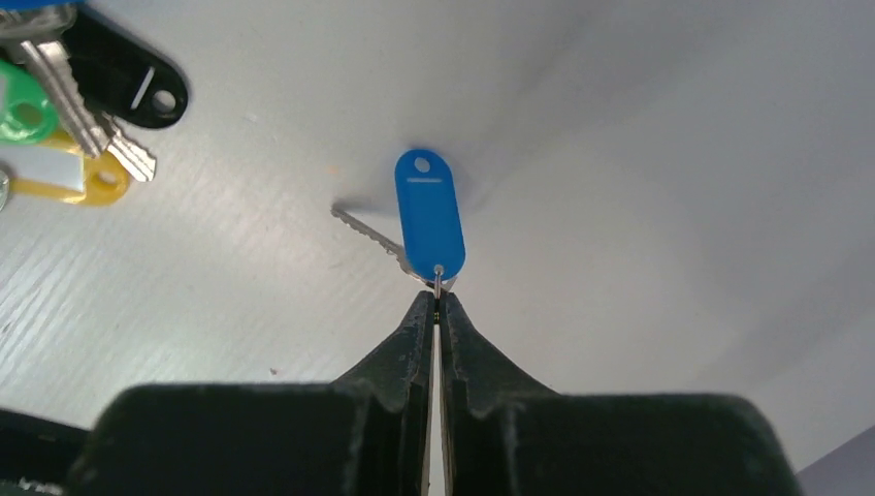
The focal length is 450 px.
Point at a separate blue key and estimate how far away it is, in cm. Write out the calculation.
Position in the image: (423, 176)
Edges: (400, 219), (458, 211)
Size in pixels = sqrt((458 - 400)**2 + (219 - 211)**2) = 59 px
True size ~ 2.1 cm
Depth = focal length * true size / size in pixels = 450 * 2.1 / 59 = 16.0 cm
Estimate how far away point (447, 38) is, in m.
0.154
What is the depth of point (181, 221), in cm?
16.4
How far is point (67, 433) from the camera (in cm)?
20.2
